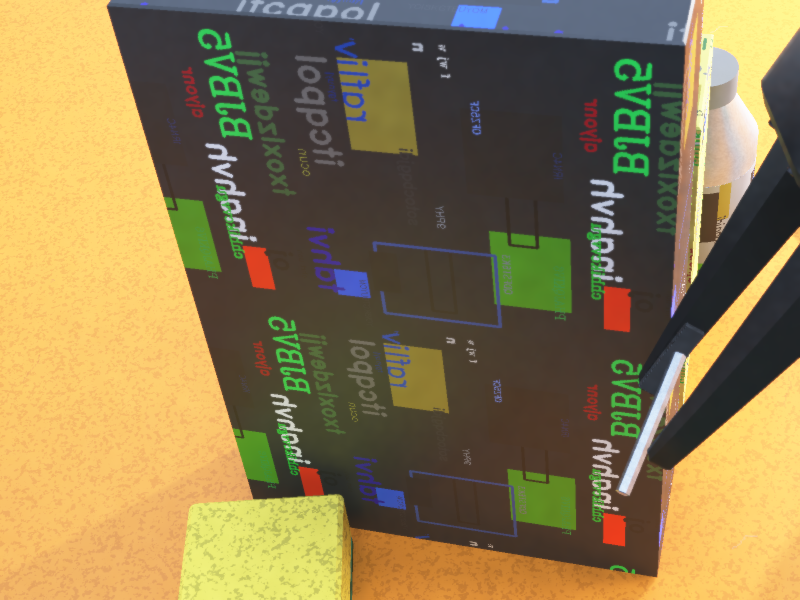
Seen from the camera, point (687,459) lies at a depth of 623 mm.
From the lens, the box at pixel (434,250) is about 475 mm away.
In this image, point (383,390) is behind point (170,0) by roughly 107 mm.
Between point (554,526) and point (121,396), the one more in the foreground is point (554,526).
